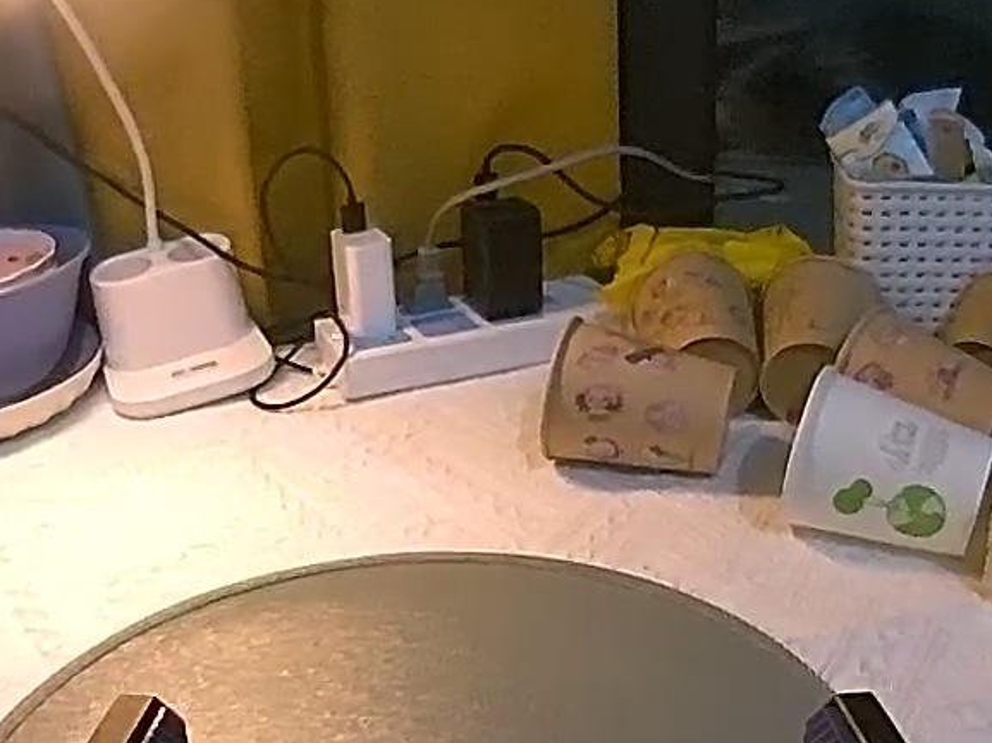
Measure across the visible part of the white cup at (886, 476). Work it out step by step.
True size ≈ 5.9 cm
Endpoints: (869, 540), (906, 402)
Apparent size = √((906 − 869)² + (540 − 402)²) = 143 px
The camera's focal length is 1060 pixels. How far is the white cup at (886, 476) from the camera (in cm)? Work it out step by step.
Distance from the camera = focal length × true size / apparent size = 1060 × 5.9 / 143 = 43.7 cm
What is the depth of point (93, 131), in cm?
60.2
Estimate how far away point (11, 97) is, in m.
0.60
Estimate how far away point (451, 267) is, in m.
0.65
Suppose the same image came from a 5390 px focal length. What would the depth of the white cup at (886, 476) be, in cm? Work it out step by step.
Distance from the camera = focal length × true size / apparent size = 5390 × 5.9 / 143 = 222.4 cm
